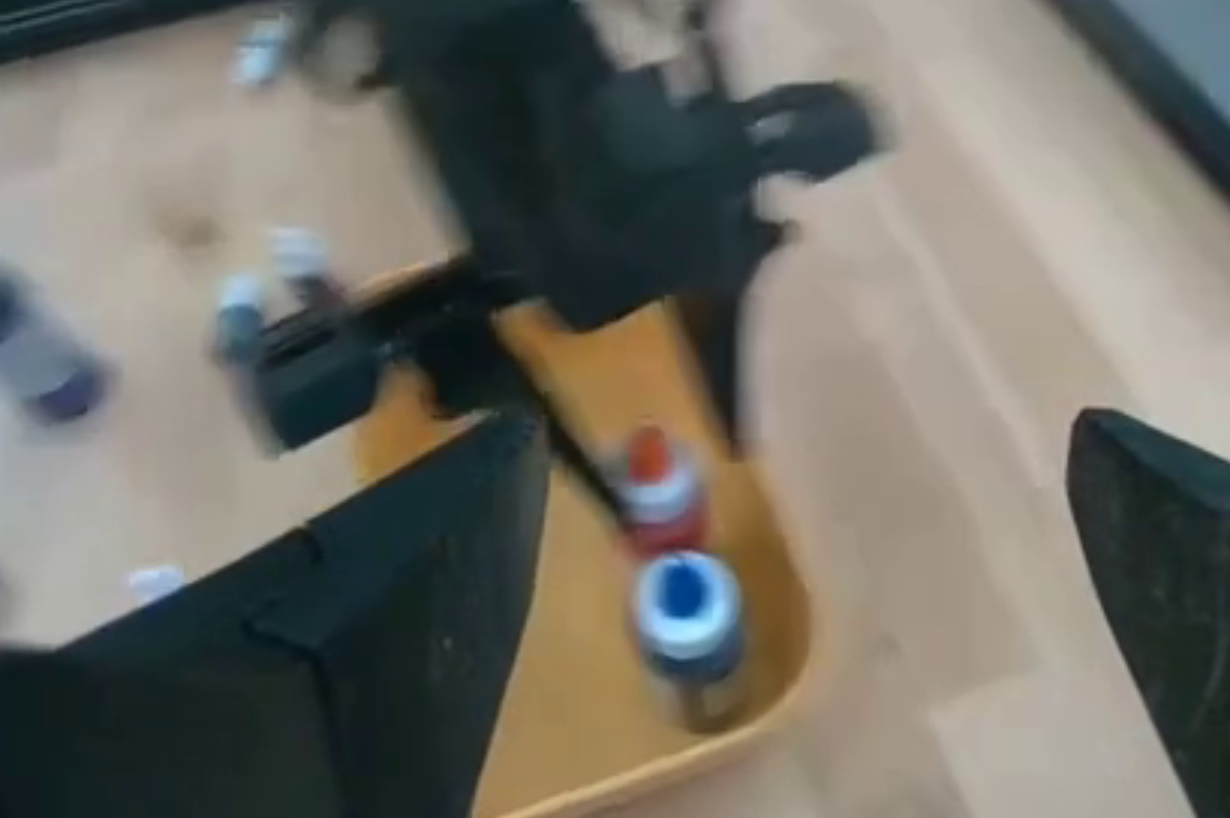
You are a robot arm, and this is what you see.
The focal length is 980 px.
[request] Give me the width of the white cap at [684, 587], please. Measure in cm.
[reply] Roughly 3 cm.
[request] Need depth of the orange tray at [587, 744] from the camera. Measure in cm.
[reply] Roughly 34 cm.
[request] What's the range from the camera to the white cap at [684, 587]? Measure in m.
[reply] Roughly 0.28 m.
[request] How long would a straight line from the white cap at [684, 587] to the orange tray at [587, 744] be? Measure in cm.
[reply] Roughly 10 cm.
